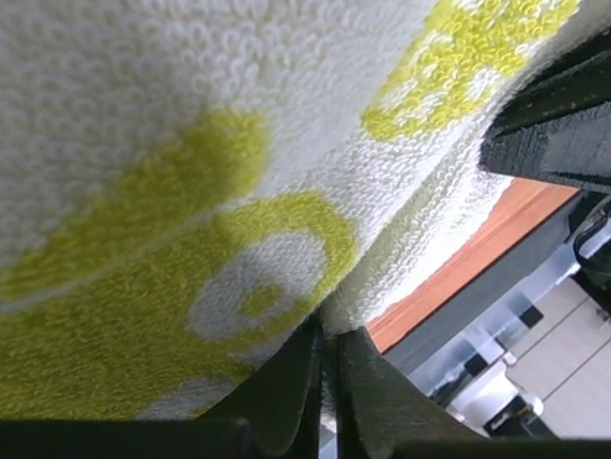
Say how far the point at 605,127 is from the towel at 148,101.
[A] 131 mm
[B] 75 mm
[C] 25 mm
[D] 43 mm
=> B
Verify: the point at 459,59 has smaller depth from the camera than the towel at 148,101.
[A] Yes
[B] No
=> B
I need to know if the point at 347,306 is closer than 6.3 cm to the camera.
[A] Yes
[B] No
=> B
